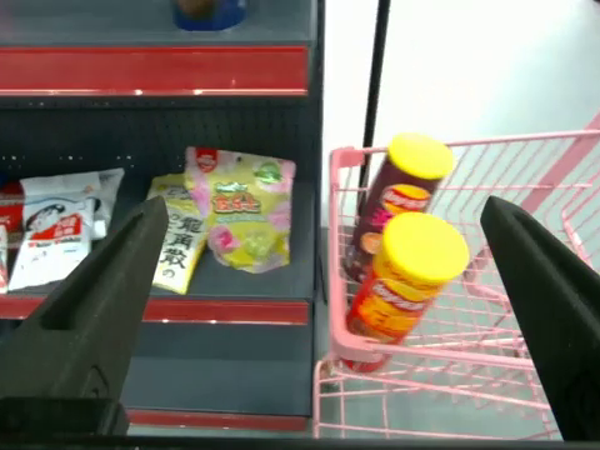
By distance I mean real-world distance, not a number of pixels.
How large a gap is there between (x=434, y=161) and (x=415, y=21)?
259.9 centimetres

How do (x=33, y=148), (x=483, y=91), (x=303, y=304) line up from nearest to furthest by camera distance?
(x=303, y=304) < (x=33, y=148) < (x=483, y=91)

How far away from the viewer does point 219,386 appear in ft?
3.13

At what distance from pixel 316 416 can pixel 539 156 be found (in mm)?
1472

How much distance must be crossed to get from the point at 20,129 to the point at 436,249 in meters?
0.81

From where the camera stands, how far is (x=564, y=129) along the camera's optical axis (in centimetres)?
193.7

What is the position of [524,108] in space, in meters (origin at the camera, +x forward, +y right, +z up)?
(2.057, 1.120, 0.583)

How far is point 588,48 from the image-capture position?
2445mm

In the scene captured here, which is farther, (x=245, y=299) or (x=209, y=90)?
(x=245, y=299)

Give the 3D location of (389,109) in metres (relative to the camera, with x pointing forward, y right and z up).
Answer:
(2.022, 0.440, 0.568)

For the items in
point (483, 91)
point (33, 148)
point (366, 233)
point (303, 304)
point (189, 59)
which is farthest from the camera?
point (483, 91)

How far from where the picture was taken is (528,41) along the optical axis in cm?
248.7

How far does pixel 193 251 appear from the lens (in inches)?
27.34

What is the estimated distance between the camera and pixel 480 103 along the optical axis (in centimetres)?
208.2

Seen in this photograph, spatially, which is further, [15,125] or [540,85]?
[540,85]

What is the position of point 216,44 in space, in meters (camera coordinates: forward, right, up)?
(0.347, -0.071, 0.154)

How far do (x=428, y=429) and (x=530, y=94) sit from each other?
185.9 cm

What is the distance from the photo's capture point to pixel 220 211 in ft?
2.07

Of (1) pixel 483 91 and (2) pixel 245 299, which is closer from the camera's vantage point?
(2) pixel 245 299

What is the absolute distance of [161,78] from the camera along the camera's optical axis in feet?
1.17

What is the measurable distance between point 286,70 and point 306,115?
0.39 m

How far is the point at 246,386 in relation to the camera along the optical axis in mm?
955

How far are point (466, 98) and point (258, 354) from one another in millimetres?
1752
